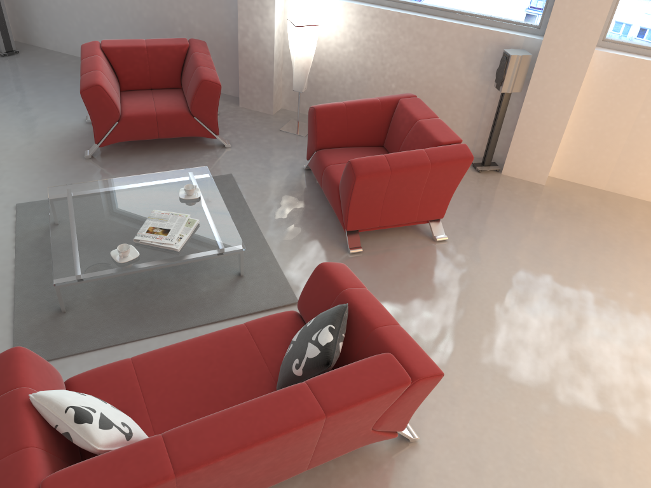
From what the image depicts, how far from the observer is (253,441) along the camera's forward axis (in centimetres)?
208

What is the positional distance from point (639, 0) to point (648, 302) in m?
2.37

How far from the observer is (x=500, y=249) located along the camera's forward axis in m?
4.37

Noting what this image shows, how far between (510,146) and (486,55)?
2.74ft

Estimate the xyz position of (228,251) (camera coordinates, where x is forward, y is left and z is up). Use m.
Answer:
(3.64, 0.63, -0.05)

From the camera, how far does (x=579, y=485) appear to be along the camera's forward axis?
2850mm

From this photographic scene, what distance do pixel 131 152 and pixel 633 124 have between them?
4399mm

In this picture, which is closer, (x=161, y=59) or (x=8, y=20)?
(x=161, y=59)

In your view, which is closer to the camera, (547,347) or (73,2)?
(547,347)

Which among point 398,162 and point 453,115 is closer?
point 398,162

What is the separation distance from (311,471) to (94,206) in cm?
236

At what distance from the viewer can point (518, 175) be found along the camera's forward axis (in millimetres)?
5250

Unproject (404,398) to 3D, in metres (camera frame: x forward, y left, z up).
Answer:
(2.47, -0.35, -0.68)

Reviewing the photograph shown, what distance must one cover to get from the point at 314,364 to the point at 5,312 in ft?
7.10

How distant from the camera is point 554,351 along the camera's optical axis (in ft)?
11.7

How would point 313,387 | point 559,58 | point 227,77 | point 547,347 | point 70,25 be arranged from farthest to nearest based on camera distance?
point 70,25, point 227,77, point 559,58, point 547,347, point 313,387

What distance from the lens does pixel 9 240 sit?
13.2 ft

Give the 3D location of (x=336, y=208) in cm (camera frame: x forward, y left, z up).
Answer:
(426, -8, 27)

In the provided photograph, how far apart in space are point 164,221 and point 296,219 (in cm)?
109

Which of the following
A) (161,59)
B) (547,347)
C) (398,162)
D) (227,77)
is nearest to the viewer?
(547,347)

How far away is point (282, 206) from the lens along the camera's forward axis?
15.1 feet

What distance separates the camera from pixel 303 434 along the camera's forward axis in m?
2.22

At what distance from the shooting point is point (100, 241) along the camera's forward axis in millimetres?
3619
